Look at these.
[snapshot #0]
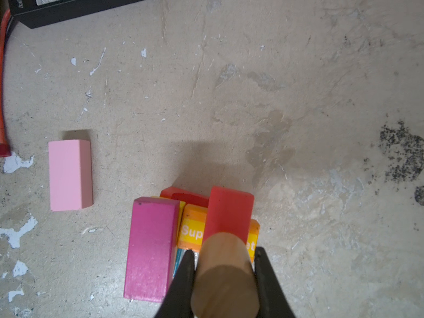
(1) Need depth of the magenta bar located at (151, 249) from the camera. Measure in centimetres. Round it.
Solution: about 12 cm
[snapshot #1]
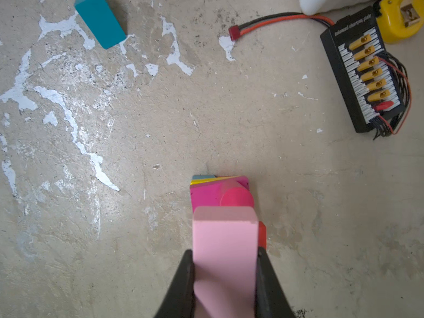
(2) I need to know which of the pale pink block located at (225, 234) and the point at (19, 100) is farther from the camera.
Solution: the point at (19, 100)
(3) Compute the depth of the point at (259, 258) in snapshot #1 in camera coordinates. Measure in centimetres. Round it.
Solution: about 8 cm
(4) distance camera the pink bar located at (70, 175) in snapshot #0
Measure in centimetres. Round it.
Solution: about 17 cm
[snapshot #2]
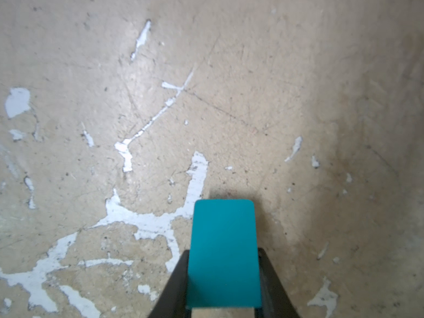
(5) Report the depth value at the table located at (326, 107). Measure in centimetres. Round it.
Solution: about 9 cm
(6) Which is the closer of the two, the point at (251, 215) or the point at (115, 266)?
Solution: the point at (251, 215)
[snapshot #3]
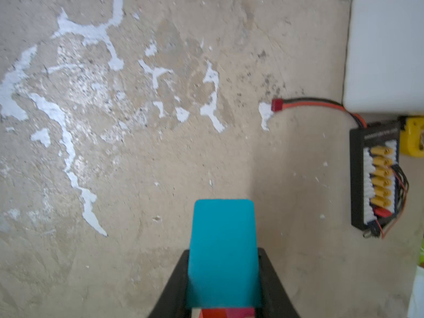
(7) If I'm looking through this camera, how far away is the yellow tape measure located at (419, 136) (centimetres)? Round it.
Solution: about 24 cm
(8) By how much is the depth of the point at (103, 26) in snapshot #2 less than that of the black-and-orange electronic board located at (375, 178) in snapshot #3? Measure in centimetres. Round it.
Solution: 16 cm
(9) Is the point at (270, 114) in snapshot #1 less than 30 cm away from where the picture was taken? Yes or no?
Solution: yes
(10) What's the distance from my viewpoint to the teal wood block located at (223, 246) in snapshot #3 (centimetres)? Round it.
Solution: about 8 cm
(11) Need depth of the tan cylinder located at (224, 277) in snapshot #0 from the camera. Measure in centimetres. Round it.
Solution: about 7 cm
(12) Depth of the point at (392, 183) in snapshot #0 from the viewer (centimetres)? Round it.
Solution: about 17 cm
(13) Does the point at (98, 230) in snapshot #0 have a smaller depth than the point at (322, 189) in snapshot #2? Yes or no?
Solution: no
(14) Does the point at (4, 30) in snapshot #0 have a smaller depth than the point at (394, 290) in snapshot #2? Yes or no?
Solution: no
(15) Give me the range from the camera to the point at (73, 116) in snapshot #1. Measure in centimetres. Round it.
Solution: about 22 cm
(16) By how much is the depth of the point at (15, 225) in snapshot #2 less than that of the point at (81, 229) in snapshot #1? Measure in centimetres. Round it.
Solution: 12 cm
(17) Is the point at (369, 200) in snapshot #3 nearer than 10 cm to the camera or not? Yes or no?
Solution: no
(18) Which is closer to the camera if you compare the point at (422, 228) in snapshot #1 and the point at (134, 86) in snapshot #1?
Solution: the point at (134, 86) in snapshot #1
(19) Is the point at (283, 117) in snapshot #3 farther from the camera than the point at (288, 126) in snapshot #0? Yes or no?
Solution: yes
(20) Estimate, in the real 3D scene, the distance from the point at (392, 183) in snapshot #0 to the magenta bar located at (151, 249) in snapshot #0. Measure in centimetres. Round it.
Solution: about 23 cm
